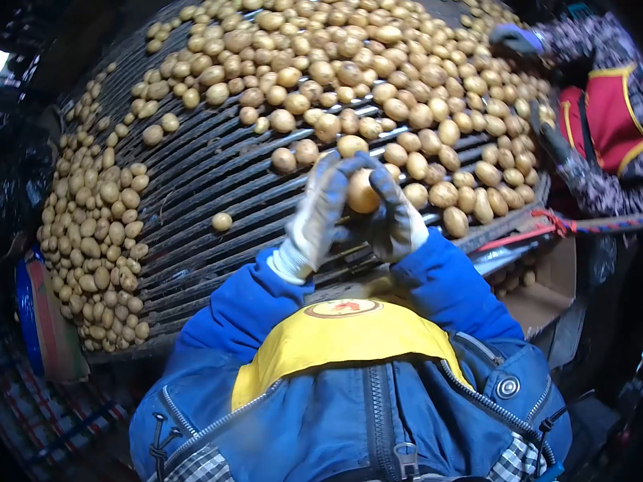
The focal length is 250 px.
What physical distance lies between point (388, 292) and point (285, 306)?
217mm

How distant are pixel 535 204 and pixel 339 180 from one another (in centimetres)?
49.1

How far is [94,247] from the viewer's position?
43.8cm

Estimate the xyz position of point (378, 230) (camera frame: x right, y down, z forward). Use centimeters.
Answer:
(7.9, -1.4, 33.5)

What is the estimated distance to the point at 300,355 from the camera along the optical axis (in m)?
0.17

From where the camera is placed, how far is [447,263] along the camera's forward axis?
11.52 inches

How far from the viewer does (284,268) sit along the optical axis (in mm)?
284

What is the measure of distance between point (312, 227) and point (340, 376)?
0.15m

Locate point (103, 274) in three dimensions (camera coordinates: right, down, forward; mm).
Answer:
(-563, 87, 451)

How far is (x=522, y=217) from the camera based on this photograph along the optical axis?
40.7 cm

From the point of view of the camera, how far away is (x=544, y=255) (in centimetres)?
57.1

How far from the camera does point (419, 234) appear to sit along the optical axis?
0.947 ft

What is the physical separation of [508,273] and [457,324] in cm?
56.8

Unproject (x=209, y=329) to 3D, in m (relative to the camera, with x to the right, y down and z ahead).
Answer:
(-0.144, 0.115, 0.282)

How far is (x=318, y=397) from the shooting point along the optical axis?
142 millimetres

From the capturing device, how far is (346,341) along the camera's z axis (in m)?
0.18

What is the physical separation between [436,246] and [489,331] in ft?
0.47

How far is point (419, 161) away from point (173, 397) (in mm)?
491

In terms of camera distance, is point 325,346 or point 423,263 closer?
point 325,346

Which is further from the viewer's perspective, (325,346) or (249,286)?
(249,286)
